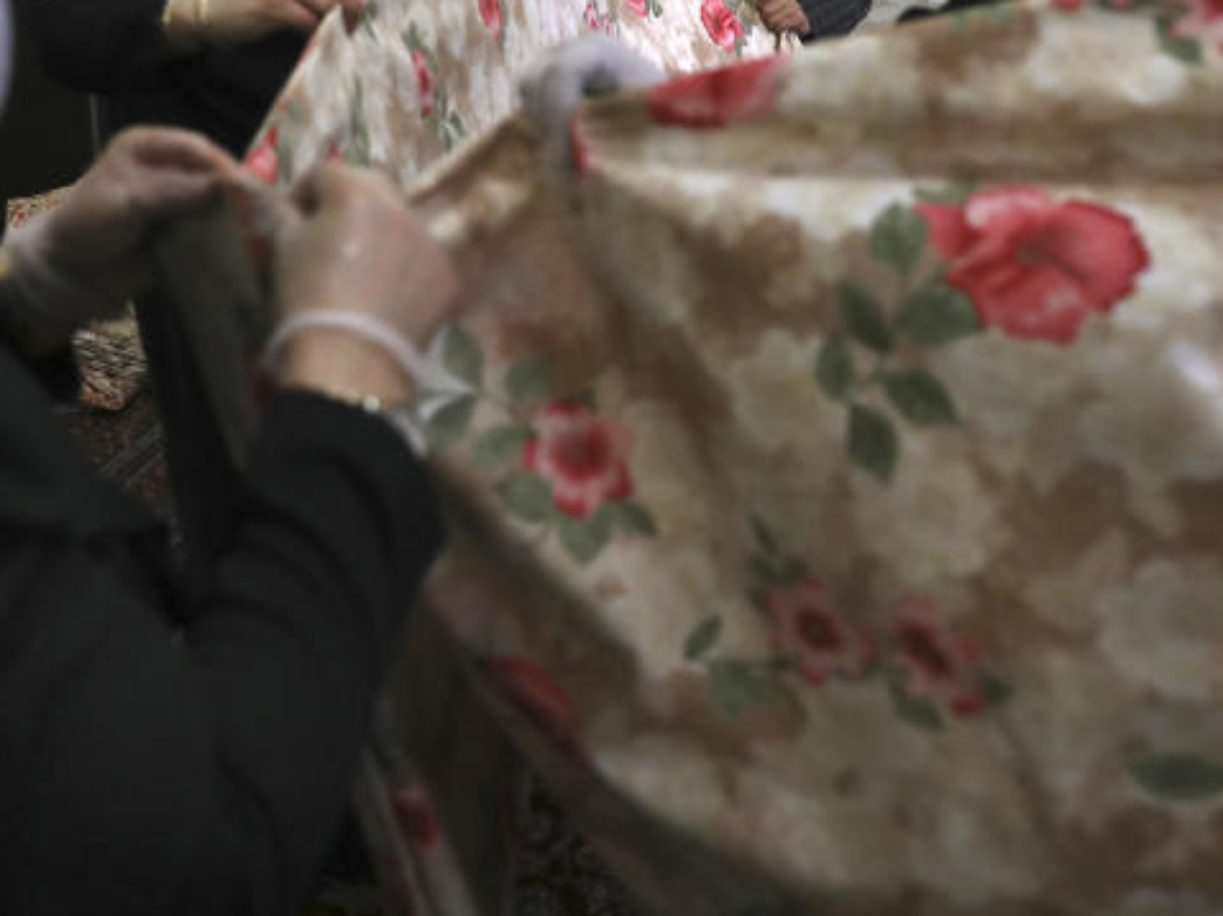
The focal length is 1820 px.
1. depth from camera for the latex glove near x=106, y=229
Report lengths in mm. Number only.
1123
